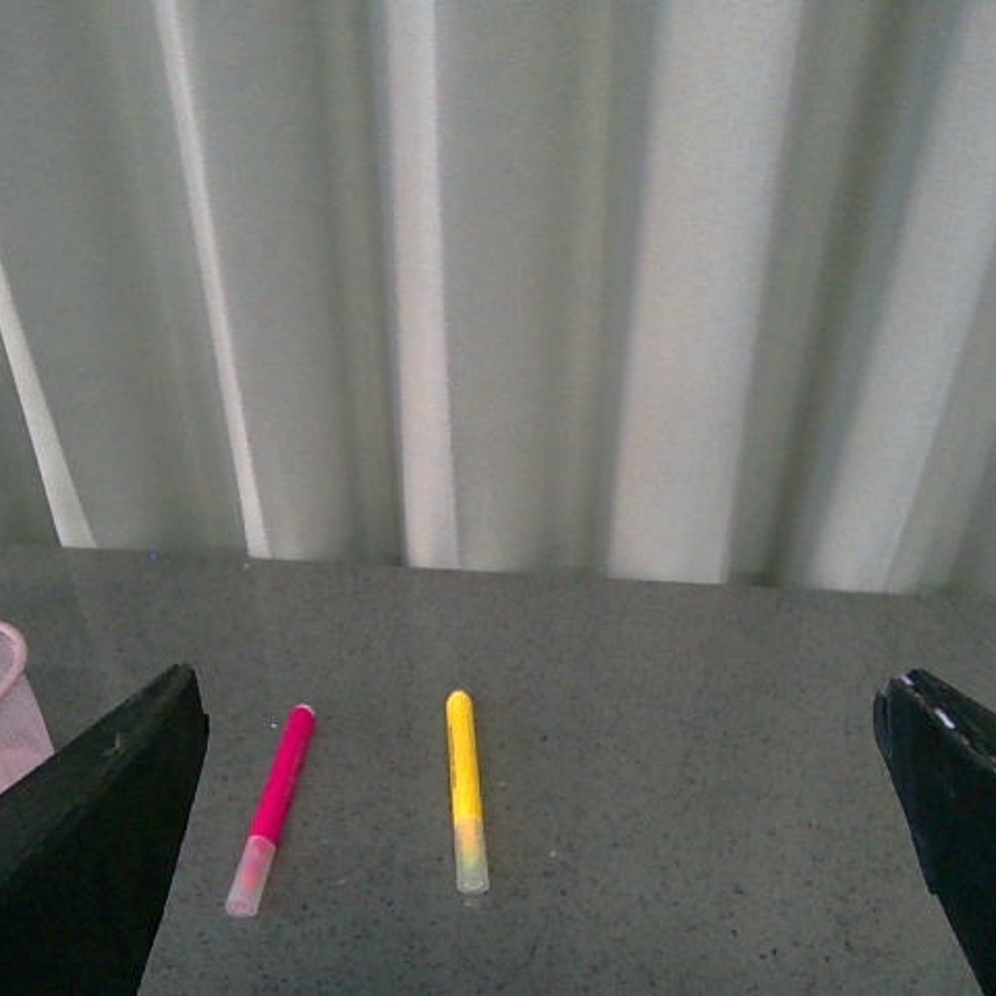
Depth to the pink pen, please. Answer in centimeters. Digits only.

41.8

Estimate how far the pink pen sits to the left or right of the gripper tips. Answer in centimeters.

10.9 left

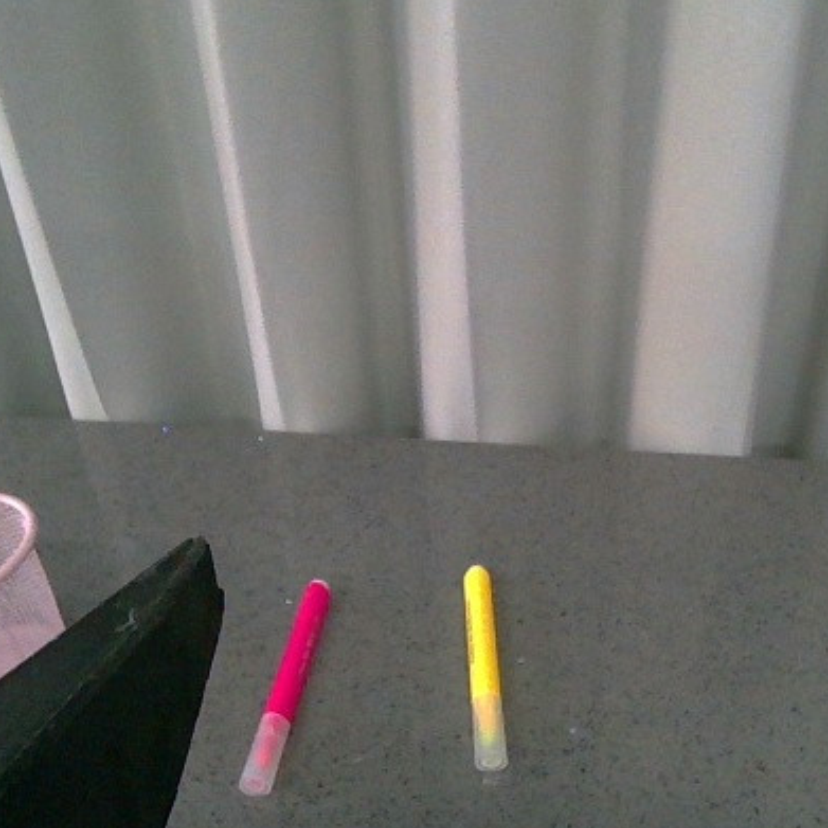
Depth to the pink pen, please. Answer in centimeters. Digits only.

42.0

Estimate how far the pink pen sits to the left or right of the gripper tips. Answer in centimeters.

10.9 left

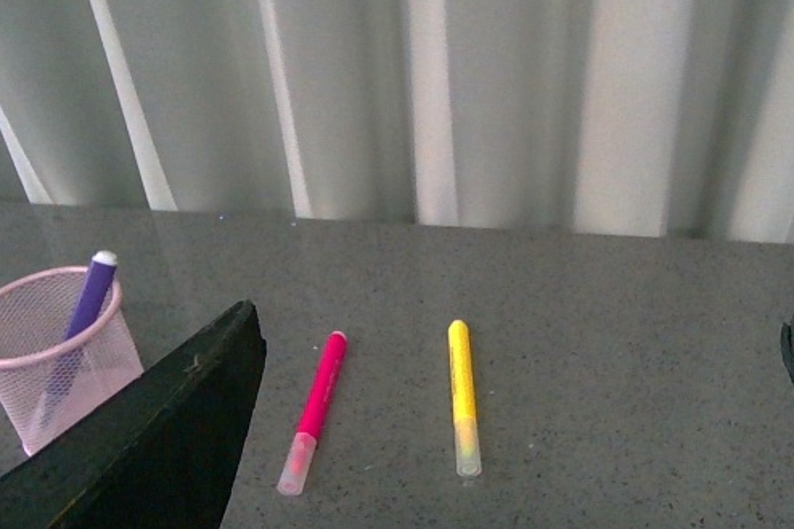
Depth to the pink pen, please. Answer in centimeters. Digits only.

42.2

Estimate how far the pink pen sits to the left or right of the gripper tips. Answer in centimeters.

11.0 left

